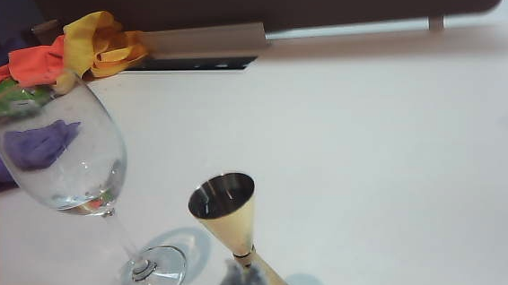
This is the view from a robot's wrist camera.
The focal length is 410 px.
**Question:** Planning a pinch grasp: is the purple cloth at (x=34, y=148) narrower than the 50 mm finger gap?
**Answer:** Yes

